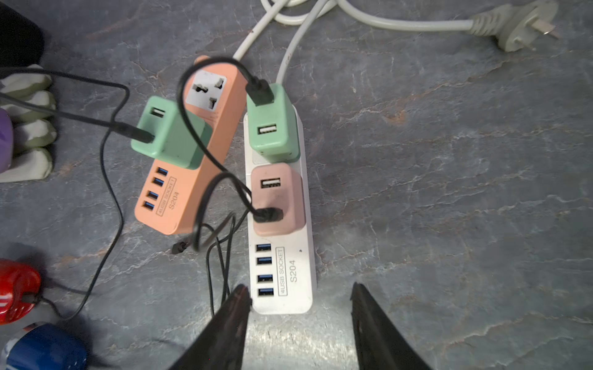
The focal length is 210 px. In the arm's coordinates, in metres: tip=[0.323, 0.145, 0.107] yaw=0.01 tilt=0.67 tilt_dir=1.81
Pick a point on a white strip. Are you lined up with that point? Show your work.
White strip: pixel (298, 266)
Spot straight below the gripper: (314, 267)
Error right in the image: about -0.011 m
Error up in the image: about 0.001 m
Image right, in the arm's axes = (cos(yaw), sin(yaw)) = (cos(0.01), sin(0.01)) = (1.000, 0.010)
Image up, in the arm's axes = (-sin(yaw), cos(yaw)) = (-0.010, 1.000)
Move = error right * image right + error up * image up = -0.011 * (1.000, 0.010) + 0.001 * (-0.010, 1.000) = (-0.011, 0.001) m
Target = tip + move = (0.323, 0.145) + (-0.011, 0.001) = (0.312, 0.146) m
Distance to move = sqrt((-0.011)^2 + 0.001^2) = 0.011 m
Lined up (within 0.02 m)? 0.011 < 0.02, so yes
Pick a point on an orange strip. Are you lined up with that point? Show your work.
Orange strip: pixel (192, 198)
Spot straight below the gripper: (314, 267)
Error right in the image: about -0.109 m
Error up in the image: about 0.051 m
Image right, in the arm's axes = (cos(yaw), sin(yaw)) = (cos(0.01), sin(0.01)) = (1.000, 0.010)
Image up, in the arm's axes = (-sin(yaw), cos(yaw)) = (-0.010, 1.000)
Move = error right * image right + error up * image up = -0.109 * (1.000, 0.010) + 0.051 * (-0.010, 1.000) = (-0.110, 0.050) m
Target = tip + move = (0.323, 0.145) + (-0.110, 0.050) = (0.213, 0.195) m
Distance to move = sqrt((-0.110)^2 + 0.050^2) = 0.121 m
Lined up (within 0.02 m)? 0.121 >= 0.02, so no
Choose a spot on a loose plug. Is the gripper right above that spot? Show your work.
Loose plug: pixel (180, 246)
Spot straight below the gripper: (314, 267)
Error right in the image: about -0.131 m
Error up in the image: about 0.009 m
Image right, in the arm's axes = (cos(yaw), sin(yaw)) = (cos(0.01), sin(0.01)) = (1.000, 0.010)
Image up, in the arm's axes = (-sin(yaw), cos(yaw)) = (-0.010, 1.000)
Move = error right * image right + error up * image up = -0.131 * (1.000, 0.010) + 0.009 * (-0.010, 1.000) = (-0.131, 0.008) m
Target = tip + move = (0.323, 0.145) + (-0.131, 0.008) = (0.192, 0.153) m
Distance to move = sqrt((-0.131)^2 + 0.008^2) = 0.131 m
Lined up (within 0.02 m)? 0.131 >= 0.02, so no
